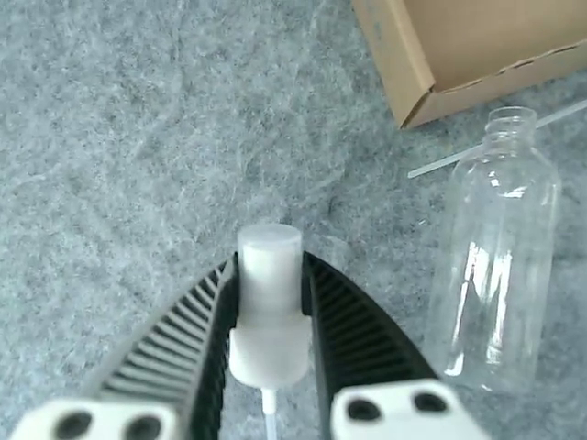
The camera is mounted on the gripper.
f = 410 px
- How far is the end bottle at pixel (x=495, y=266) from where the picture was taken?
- Roughly 0.184 m
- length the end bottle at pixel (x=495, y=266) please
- Roughly 0.127 m
